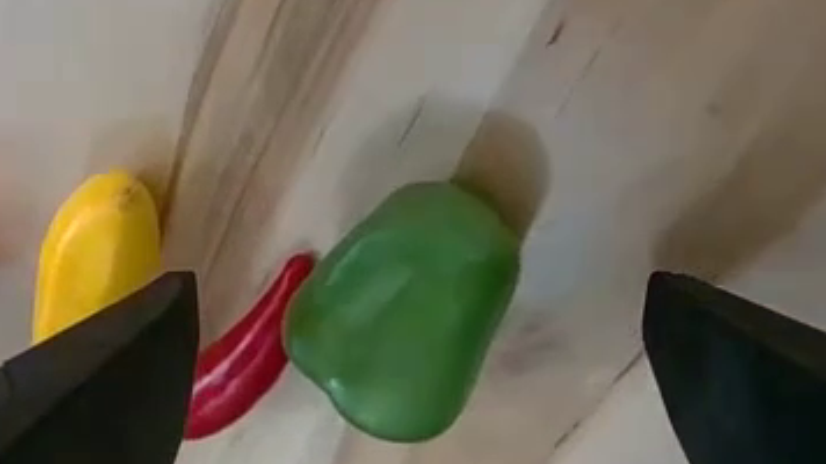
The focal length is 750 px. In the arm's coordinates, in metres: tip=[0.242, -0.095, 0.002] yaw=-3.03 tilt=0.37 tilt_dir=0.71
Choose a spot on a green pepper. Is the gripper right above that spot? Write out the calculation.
Green pepper: pixel (400, 305)
Going straight down, the gripper lands at: (426, 302)
Offset right in the image ≈ -0.003 m
Offset up in the image ≈ 0.004 m
Image right, in the arm's axes = (cos(yaw), sin(yaw)) = (cos(-3.03), sin(-3.03)) = (-0.994, -0.111)
Image up, in the arm's axes = (-sin(yaw), cos(yaw)) = (0.111, -0.994)
Move = offset right × image right + offset up × image up = -0.003 × (-0.994, -0.111) + 0.004 × (0.111, -0.994) = (0.003, -0.004) m
Goal = tip + move = (0.242, -0.095) + (0.003, -0.004) = (0.245, -0.099) m
Length of the move = √(0.003² + (-0.004)²) = 0.005 m
Lined up (within 0.02 m)? 0.005 < 0.02, so yes
